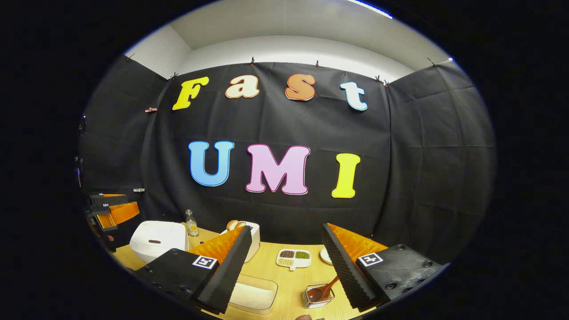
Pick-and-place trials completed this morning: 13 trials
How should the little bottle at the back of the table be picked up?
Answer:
Grip it gently around its body and keep it upright so it doesn't tip or spill.
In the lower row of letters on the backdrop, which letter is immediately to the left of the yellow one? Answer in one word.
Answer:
M
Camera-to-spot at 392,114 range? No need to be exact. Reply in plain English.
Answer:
79 centimetres.
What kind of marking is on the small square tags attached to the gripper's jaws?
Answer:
A black-and-white geometric code
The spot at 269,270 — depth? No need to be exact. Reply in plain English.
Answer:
It's about 42 centimetres away.
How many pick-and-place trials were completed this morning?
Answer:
13 trials were completed this morning.
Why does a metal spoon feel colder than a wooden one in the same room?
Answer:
Metal conducts heat away faster
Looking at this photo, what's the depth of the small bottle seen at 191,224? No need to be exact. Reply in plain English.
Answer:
Around 58 centimetres.
